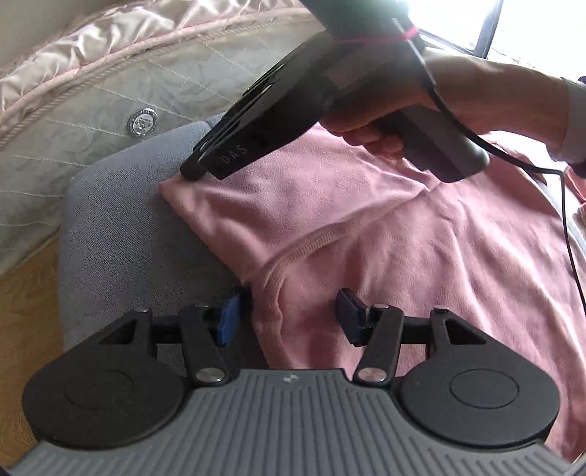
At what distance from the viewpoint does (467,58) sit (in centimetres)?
9.5

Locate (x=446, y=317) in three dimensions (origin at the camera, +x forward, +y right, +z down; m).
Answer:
(0.086, 0.056, 0.032)

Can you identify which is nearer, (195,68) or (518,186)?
(518,186)

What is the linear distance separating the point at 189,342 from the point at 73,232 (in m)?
0.204

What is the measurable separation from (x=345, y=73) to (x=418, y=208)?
15.0 cm

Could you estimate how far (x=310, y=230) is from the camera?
0.185 metres

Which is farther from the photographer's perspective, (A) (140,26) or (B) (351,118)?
(A) (140,26)

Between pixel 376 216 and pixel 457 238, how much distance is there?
3.09 inches

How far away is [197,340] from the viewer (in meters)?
0.076

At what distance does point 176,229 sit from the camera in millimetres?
194

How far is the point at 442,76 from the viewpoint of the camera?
0.099 metres

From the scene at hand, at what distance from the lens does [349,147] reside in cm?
24.2

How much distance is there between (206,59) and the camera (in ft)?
1.038

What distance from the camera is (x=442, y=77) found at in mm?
100

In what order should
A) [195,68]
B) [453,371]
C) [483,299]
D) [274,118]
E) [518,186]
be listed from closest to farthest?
[453,371], [274,118], [483,299], [518,186], [195,68]

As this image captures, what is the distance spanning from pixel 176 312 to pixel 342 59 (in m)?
0.168

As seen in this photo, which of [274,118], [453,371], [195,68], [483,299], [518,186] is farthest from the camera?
[195,68]

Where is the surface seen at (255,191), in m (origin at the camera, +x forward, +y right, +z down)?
(0.204, -0.029, -0.031)

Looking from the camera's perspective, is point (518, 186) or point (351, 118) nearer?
point (351, 118)

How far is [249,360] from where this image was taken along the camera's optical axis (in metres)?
0.146

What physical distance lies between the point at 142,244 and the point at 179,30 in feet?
0.808

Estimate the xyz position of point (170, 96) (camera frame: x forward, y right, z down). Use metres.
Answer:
(0.323, -0.175, -0.190)

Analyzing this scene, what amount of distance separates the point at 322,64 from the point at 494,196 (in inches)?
9.75
